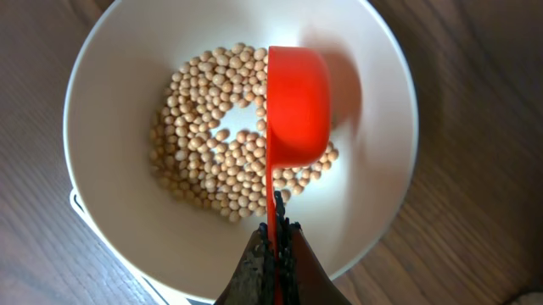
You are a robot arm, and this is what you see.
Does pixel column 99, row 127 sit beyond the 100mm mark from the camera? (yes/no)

Yes.

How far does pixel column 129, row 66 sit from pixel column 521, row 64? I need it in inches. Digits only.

11.0

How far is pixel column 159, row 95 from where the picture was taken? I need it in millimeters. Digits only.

178

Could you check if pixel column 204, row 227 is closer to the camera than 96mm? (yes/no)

No.

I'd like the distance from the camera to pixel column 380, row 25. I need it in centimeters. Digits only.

11.9

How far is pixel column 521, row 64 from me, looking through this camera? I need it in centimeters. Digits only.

21.2

